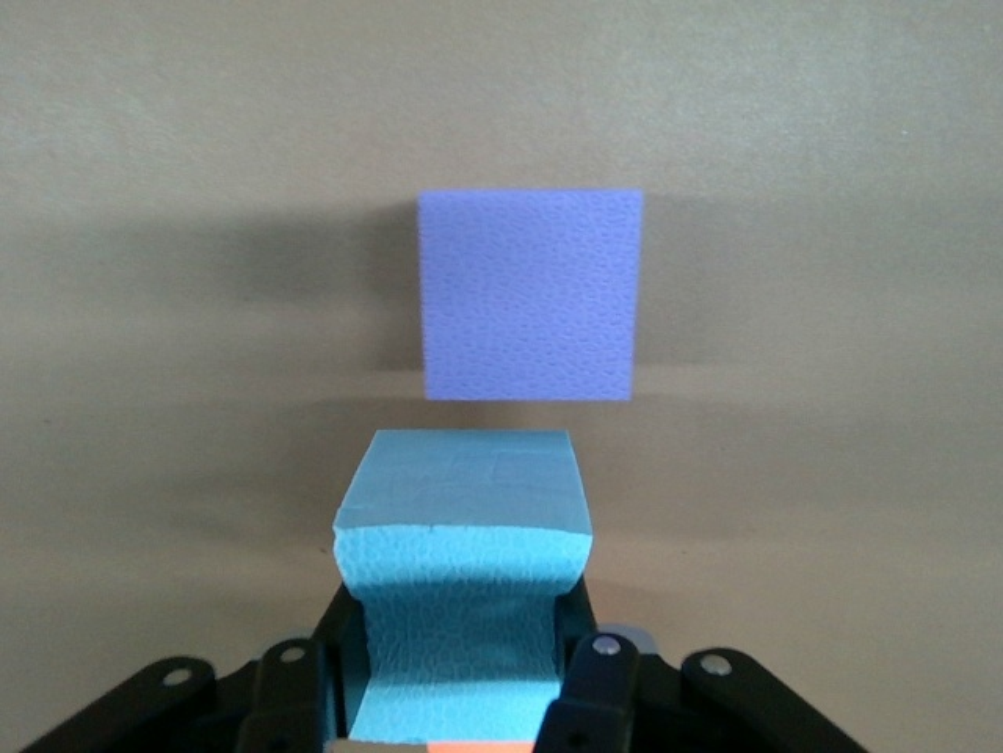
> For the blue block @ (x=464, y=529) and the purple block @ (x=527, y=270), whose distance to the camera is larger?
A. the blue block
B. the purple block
B
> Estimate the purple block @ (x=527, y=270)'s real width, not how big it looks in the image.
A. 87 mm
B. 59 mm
B
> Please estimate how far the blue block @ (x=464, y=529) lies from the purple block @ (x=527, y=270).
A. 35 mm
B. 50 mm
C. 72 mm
C
